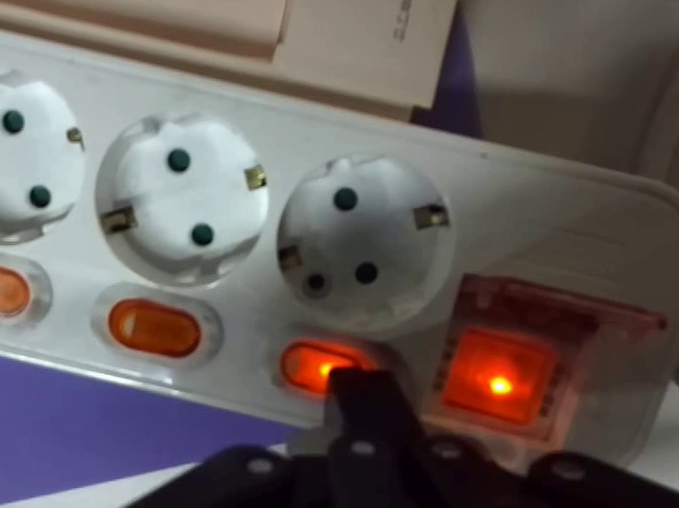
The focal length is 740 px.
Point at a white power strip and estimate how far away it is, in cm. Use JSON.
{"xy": [161, 182], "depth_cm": 18.2}
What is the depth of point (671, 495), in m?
0.115
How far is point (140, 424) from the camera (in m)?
0.220
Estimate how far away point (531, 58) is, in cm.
19.4
